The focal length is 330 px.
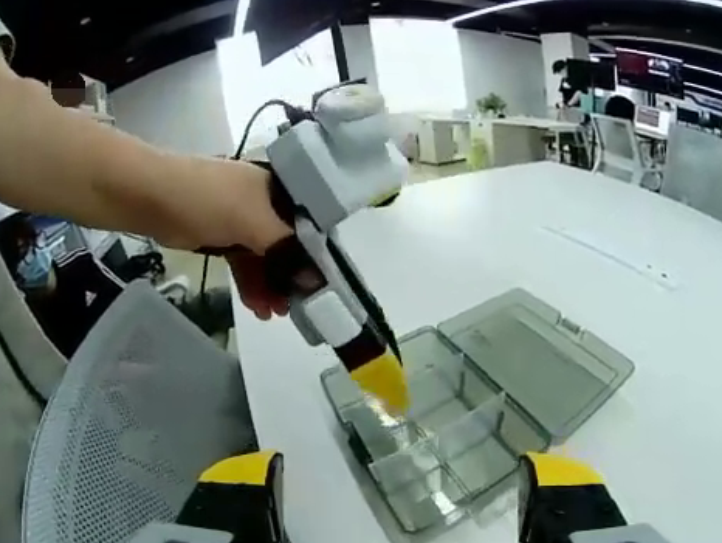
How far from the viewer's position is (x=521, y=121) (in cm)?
338.8

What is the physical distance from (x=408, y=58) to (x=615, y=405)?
5.110 meters

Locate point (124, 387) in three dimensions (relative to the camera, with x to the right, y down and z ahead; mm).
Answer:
(-206, 90, 214)

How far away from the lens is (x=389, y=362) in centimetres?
18.0

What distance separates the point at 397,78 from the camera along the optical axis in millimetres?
4166

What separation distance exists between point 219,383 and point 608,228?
72.6 cm

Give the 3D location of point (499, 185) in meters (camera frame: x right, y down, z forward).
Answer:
(0.388, -0.255, 0.854)

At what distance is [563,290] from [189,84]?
183.20 inches

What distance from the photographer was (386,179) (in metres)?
0.175

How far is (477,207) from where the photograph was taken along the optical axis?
0.714m

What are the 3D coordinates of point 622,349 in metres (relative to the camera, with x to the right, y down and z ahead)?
(0.285, 0.078, 0.266)

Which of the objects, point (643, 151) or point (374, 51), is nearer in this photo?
point (643, 151)

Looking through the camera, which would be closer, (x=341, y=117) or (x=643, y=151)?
(x=341, y=117)

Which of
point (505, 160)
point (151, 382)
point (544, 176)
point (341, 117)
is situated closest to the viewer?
point (341, 117)

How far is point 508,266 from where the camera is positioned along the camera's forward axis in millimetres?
459

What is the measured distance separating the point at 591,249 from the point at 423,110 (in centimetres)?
466.4

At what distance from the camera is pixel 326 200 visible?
0.170 metres

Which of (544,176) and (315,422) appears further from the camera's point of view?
(544,176)

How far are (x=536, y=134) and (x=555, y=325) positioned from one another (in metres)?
4.281

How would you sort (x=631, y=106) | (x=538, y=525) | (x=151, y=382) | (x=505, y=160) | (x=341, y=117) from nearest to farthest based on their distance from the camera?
(x=538, y=525)
(x=341, y=117)
(x=151, y=382)
(x=631, y=106)
(x=505, y=160)

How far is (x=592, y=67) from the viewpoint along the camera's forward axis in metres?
2.566

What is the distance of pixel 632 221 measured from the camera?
549mm

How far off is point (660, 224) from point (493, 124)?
11.280 ft
